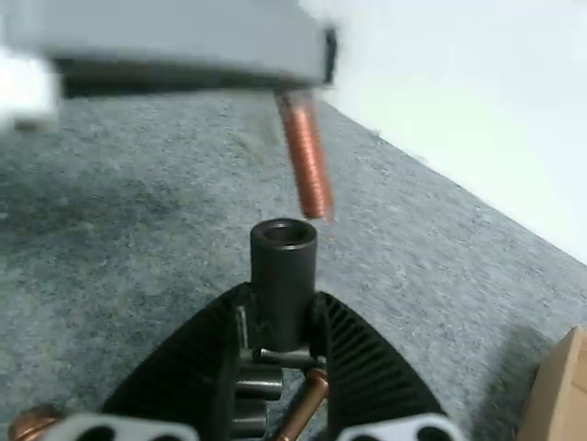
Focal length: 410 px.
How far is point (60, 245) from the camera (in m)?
0.25
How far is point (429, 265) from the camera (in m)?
0.34
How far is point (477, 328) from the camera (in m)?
0.30
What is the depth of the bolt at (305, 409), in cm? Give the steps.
True span ~ 1.2 cm
Endpoints: (292, 402), (313, 414)
Span in the image = sqrt((313 - 292)**2 + (414 - 402)**2) = 24 px
Depth = focal length * true span / span in the image = 410 * 1.2 / 24 = 20.5 cm
